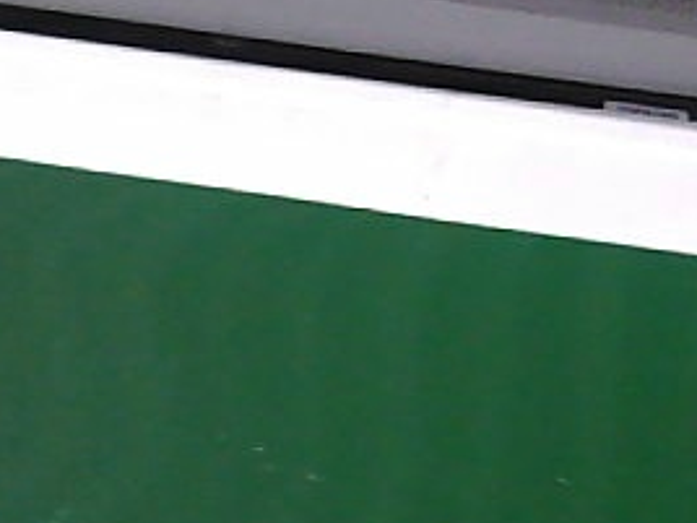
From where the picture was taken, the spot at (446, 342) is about 359 millimetres away.
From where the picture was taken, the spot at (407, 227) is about 399 millimetres away.
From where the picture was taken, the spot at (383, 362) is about 354 millimetres away.
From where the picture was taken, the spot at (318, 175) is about 538 millimetres away.
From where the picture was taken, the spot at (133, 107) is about 583 millimetres away.
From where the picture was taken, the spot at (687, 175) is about 526 millimetres away.
